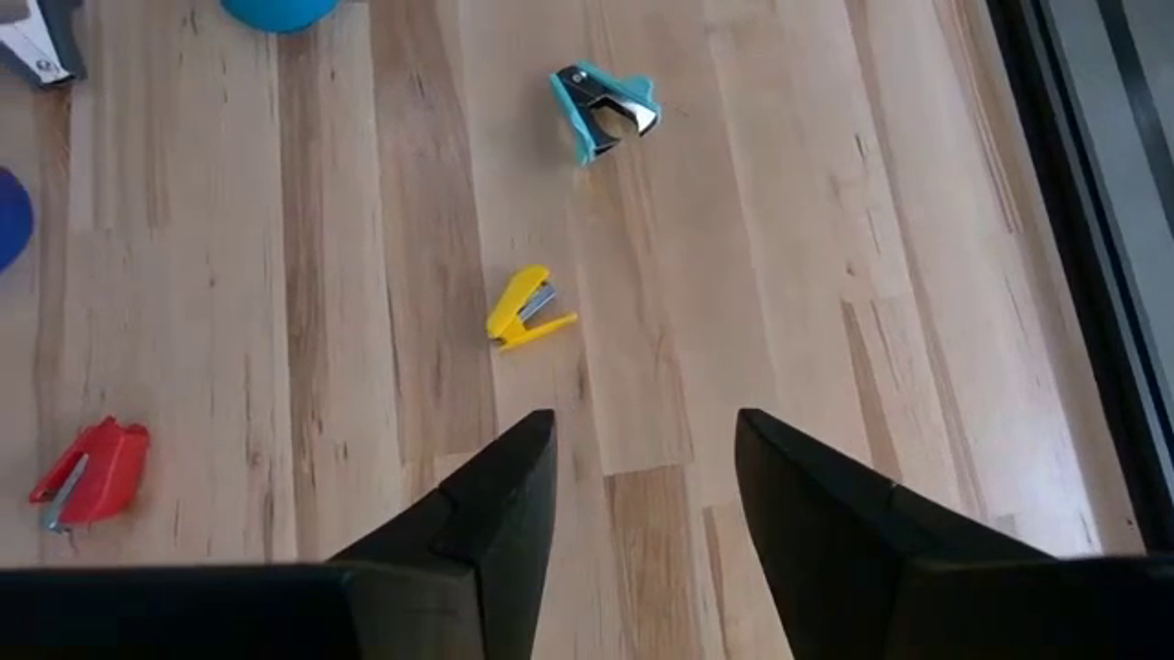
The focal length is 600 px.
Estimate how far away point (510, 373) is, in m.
0.276
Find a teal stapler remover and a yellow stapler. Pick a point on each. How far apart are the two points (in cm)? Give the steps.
Teal stapler remover: at (589, 90), depth ≈ 29.4 cm
Yellow stapler: at (527, 294), depth ≈ 26.7 cm
Offset in the image plane ≈ 10.6 cm
Depth offset = 29.4 - 26.7 = 2.7 cm
Distance = √(offset in the image plane² + depth offset²) = √(10.6² + 2.7²) = 10.9 cm
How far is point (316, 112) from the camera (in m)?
0.286
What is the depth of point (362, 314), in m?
0.271
